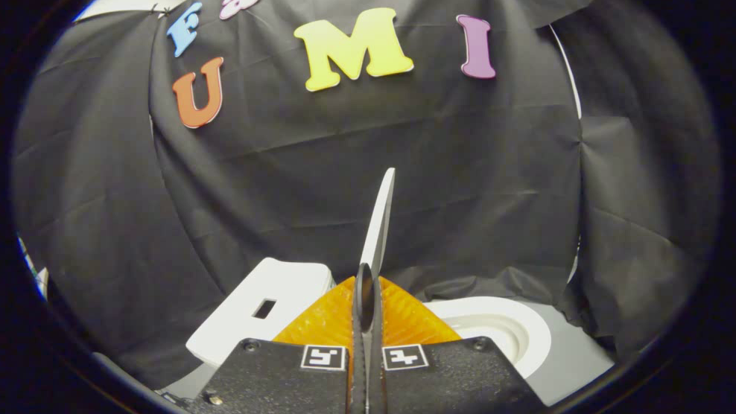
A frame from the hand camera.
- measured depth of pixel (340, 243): 41.5 inches
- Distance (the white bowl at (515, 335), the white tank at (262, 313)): 22.5 inches
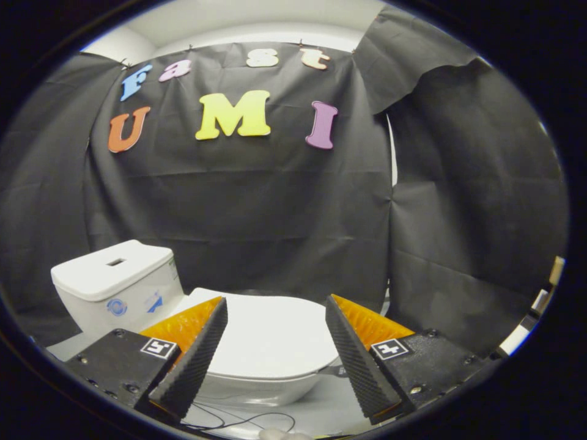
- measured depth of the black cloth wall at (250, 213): 39.2 inches
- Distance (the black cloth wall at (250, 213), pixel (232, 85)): 34.4 inches
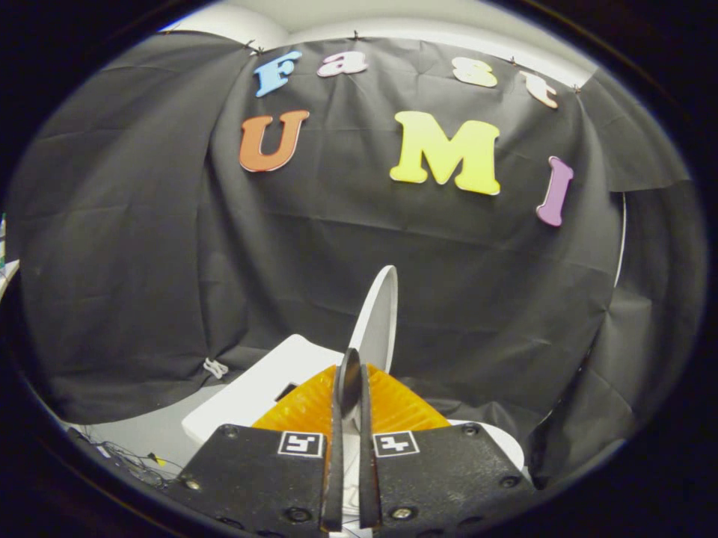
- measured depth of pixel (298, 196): 35.0 inches
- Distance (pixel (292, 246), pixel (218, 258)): 15.1 inches
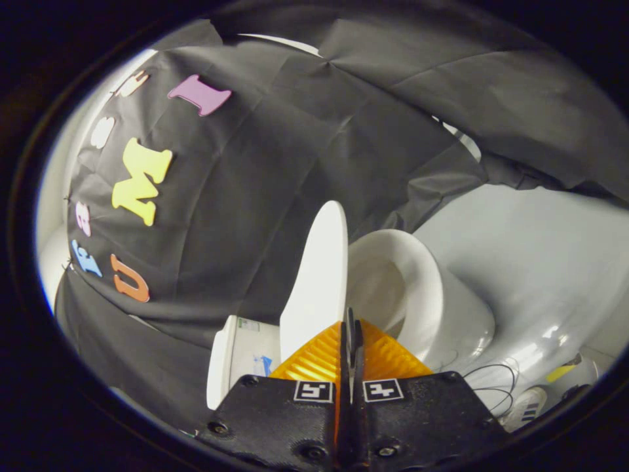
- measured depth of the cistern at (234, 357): 16.7 inches
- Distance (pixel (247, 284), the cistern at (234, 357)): 25.7 inches
